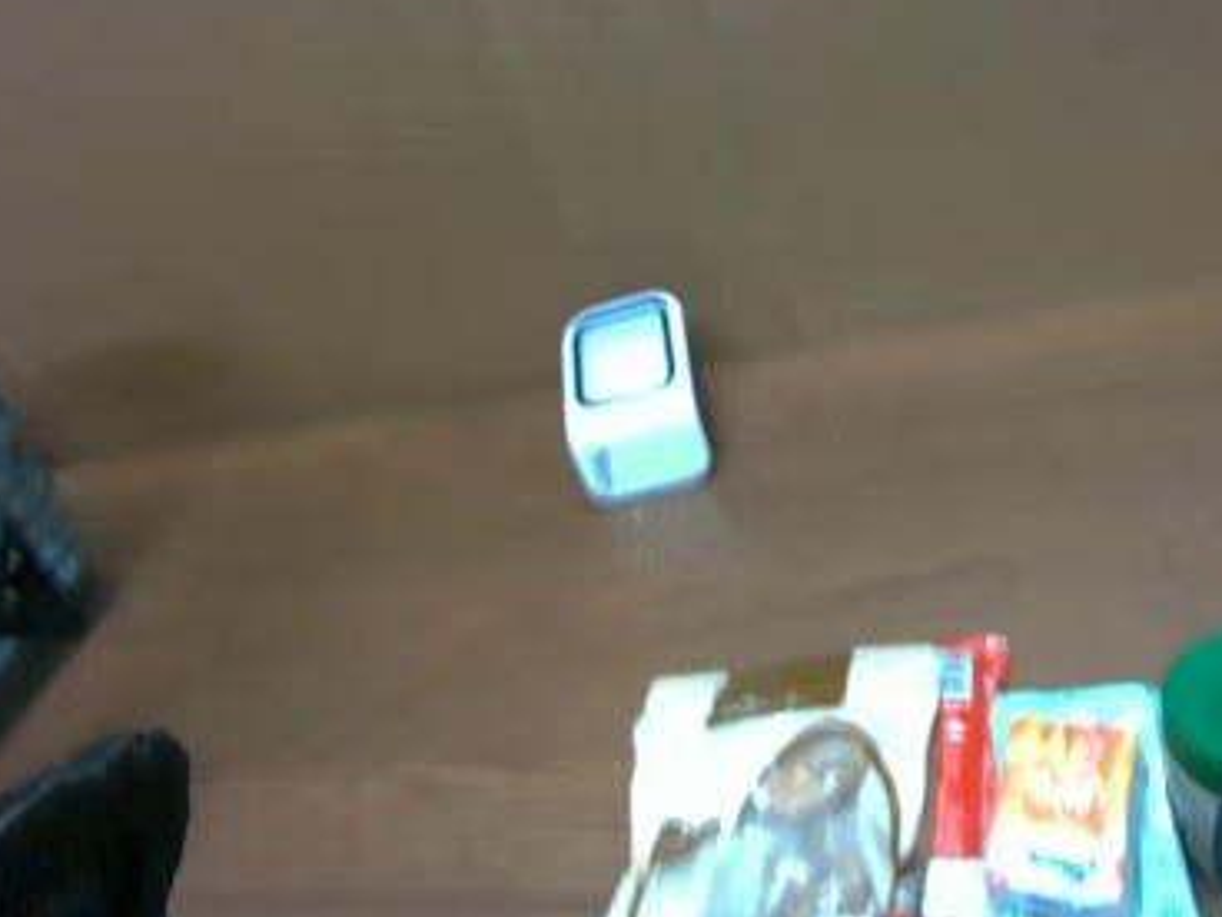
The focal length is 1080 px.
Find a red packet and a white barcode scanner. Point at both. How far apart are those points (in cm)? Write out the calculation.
Red packet: at (977, 656), depth ≈ 53.3 cm
White barcode scanner: at (632, 413), depth ≈ 71.1 cm
Difference across the image ≈ 21.7 cm
Depth difference = 71.1 - 53.3 = 17.8 cm
Total distance = √(difference across the image² + depth difference²) = √(21.7² + 17.8²) = 28.1 cm
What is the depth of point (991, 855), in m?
0.407
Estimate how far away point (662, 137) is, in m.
0.757
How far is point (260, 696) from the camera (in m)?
0.693
